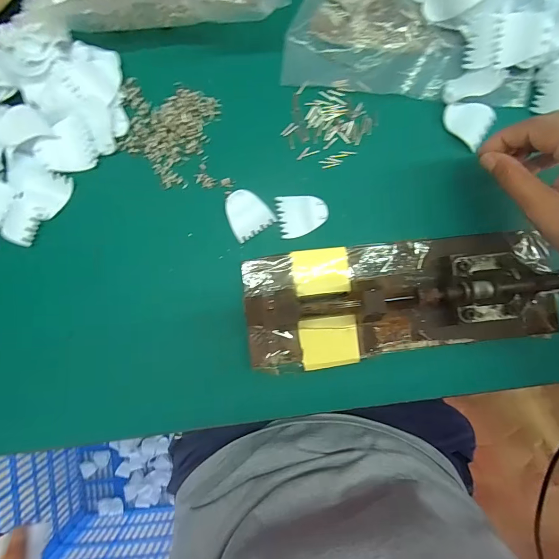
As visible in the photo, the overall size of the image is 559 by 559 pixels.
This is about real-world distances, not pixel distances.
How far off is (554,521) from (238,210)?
659mm

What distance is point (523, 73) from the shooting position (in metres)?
0.324

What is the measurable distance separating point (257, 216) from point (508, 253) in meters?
0.221

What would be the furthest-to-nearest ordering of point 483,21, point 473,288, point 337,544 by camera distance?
point 483,21
point 473,288
point 337,544

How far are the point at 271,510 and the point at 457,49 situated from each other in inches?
17.67

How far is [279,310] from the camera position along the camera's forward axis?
272 mm

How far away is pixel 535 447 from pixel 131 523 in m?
1.022

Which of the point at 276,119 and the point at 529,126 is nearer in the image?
the point at 529,126

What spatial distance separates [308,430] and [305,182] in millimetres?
275

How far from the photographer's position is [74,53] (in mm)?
318

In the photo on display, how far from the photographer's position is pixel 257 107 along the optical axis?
332 mm

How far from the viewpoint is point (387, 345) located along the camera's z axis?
1.040 ft

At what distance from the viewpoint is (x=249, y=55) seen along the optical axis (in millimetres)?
335

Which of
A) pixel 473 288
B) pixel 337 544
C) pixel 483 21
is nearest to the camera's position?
pixel 337 544

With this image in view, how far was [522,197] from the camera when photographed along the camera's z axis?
0.252 meters

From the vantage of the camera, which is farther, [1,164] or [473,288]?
[1,164]

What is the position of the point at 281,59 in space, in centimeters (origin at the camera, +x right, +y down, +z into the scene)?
(0.2, -21.1, 33.3)

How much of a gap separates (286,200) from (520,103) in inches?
9.60

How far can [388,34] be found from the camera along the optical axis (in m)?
0.326

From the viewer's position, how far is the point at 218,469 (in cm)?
40.6

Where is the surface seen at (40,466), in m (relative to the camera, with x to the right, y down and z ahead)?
(-0.586, 0.458, 0.867)

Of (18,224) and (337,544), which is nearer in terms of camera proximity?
(337,544)

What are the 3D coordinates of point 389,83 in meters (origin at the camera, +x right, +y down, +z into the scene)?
(0.103, -0.183, 0.324)
